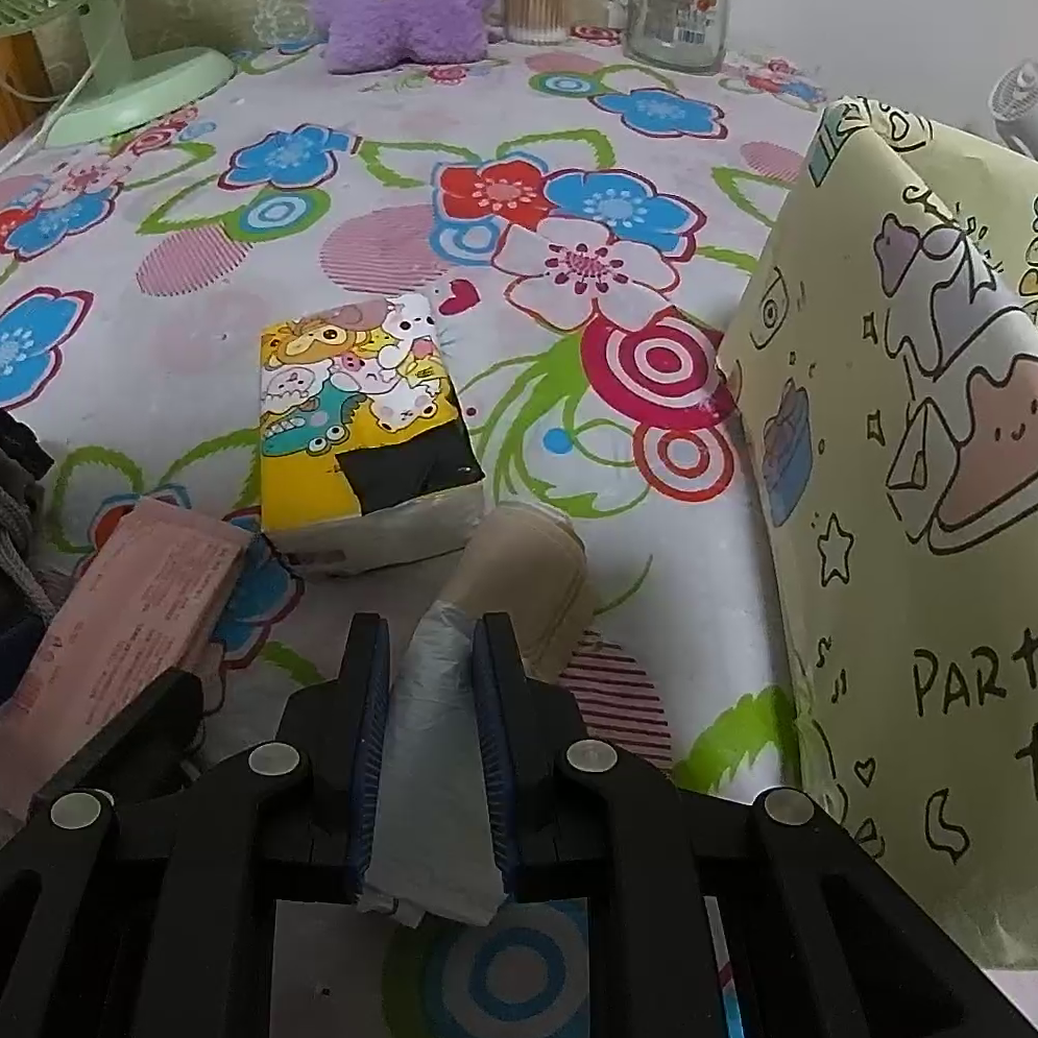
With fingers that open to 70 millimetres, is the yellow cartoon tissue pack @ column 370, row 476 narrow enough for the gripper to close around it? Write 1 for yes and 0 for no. 1
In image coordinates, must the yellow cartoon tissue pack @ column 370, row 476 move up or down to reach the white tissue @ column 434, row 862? down
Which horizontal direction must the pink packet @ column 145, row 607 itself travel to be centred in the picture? right
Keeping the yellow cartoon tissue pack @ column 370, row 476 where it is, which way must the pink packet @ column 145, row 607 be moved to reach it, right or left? right
